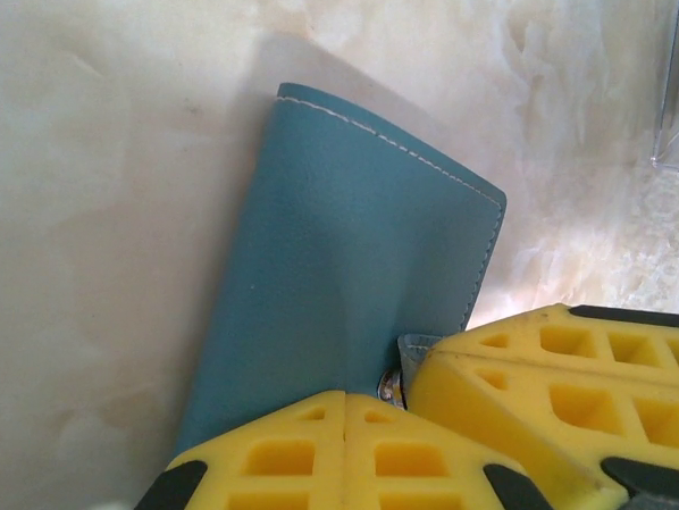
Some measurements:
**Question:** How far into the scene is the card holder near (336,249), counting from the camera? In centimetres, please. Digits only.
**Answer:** 8.5

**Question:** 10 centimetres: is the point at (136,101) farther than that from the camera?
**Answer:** no

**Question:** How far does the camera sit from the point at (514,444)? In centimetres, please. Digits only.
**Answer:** 7.3

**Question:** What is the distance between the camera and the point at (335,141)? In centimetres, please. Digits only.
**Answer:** 7.9

